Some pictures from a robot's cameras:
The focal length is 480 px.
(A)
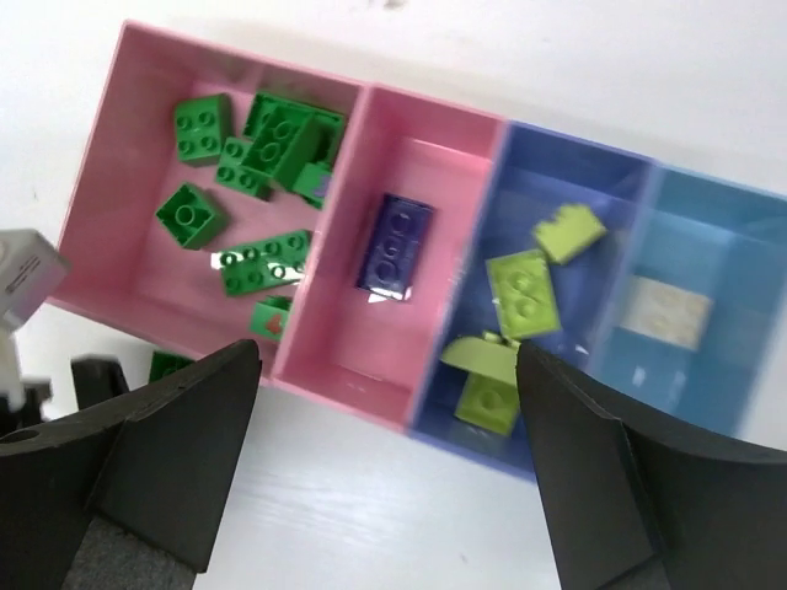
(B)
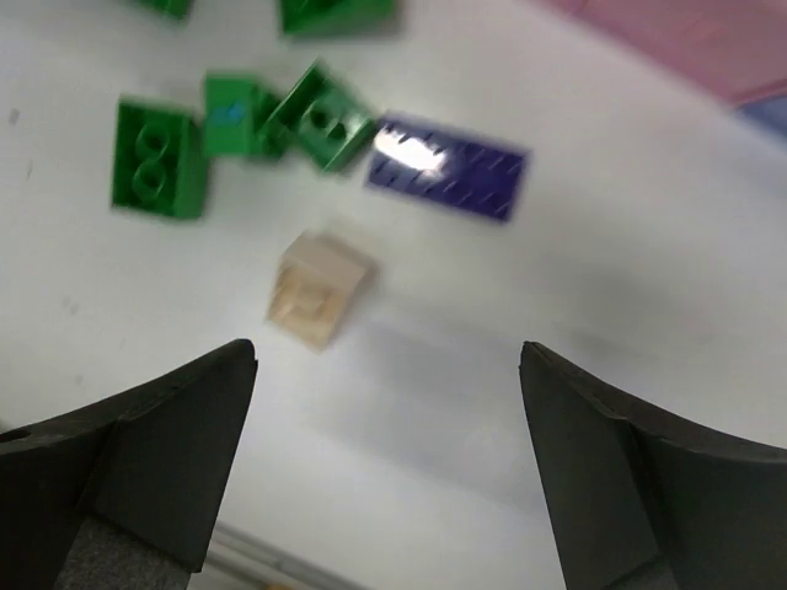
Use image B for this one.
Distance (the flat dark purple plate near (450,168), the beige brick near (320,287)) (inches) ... 2.9
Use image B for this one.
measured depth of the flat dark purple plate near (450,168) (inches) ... 8.0
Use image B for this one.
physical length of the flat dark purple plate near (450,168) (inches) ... 2.5
